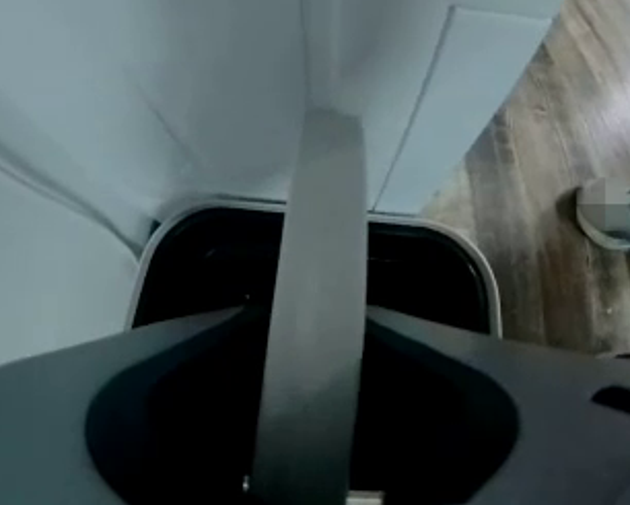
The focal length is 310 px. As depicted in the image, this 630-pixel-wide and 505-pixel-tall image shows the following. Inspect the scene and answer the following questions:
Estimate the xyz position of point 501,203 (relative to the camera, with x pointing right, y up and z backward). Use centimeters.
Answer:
(30.6, 6.6, -47.0)

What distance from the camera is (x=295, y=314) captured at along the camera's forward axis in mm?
88

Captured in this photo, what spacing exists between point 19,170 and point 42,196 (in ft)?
0.106

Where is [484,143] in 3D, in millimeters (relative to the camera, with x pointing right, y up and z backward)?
(308, 179, -496)

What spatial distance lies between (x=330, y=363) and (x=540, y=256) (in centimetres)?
50.4

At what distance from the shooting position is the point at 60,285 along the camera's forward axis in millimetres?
236

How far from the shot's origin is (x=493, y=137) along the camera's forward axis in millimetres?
497

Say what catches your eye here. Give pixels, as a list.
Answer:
- container [202,268]

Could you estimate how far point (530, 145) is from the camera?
49.0 cm

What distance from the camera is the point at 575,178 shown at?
1.550 feet

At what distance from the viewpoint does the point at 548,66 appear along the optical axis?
53.1 cm

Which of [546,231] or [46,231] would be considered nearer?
[46,231]

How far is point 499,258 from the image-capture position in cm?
45.1

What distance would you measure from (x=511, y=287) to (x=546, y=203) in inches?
6.53

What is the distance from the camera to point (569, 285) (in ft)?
1.431

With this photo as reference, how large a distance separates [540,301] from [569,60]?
58.9cm

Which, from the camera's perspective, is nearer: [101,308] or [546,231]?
[101,308]

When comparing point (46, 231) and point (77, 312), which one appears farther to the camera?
point (77, 312)
